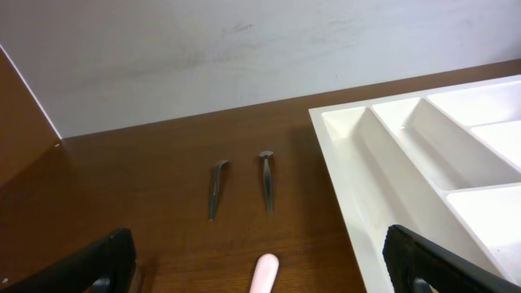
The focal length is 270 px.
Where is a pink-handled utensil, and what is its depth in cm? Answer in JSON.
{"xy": [266, 268], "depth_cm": 25.6}
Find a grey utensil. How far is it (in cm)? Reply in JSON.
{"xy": [221, 163], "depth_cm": 43.1}
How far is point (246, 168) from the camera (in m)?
0.415
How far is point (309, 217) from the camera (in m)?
0.309
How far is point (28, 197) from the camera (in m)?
0.459
